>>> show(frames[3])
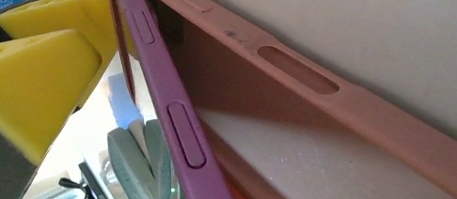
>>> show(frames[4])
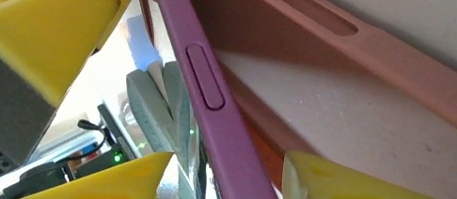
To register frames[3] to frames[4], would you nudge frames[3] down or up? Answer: up
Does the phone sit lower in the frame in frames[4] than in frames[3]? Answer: no
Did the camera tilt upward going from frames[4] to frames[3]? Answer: yes
